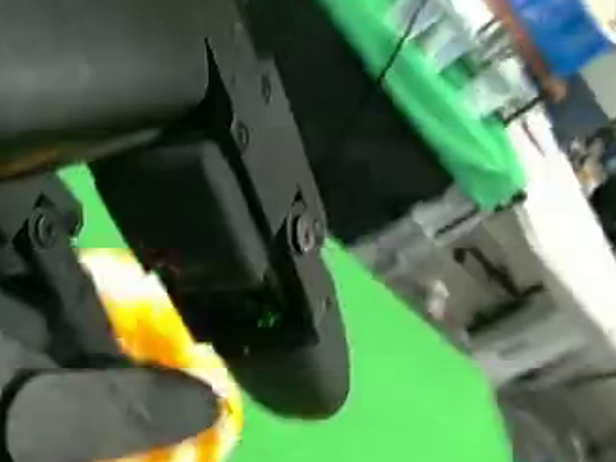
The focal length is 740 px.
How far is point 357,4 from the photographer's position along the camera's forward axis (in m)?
0.843

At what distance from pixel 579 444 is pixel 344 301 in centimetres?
318.1

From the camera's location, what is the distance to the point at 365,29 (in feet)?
2.819

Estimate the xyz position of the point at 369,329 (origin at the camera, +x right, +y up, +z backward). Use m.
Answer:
(0.047, -0.079, -0.592)

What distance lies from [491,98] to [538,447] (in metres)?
2.324

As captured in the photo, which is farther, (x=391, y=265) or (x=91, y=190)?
(x=391, y=265)

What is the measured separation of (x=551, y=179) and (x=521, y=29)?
50.9 cm

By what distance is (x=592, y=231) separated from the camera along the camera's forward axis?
1498mm

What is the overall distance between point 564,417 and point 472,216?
2.729 m

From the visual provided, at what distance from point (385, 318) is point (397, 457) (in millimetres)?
143

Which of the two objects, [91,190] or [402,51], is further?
[402,51]

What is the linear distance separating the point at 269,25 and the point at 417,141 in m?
0.237

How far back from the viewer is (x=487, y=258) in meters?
3.694

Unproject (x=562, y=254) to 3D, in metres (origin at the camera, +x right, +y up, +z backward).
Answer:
(0.362, -0.037, -1.112)

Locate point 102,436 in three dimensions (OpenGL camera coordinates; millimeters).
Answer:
(-31, -32, -108)

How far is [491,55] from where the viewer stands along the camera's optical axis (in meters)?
0.982

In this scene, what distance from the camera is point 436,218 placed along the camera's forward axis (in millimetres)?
1033

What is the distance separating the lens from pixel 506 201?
1.002 metres

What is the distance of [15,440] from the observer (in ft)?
0.303

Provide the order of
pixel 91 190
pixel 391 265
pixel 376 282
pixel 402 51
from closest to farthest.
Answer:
pixel 91 190 → pixel 376 282 → pixel 402 51 → pixel 391 265

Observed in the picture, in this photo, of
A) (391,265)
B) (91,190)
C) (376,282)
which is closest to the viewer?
(91,190)

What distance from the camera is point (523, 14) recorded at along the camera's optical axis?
3.137 feet
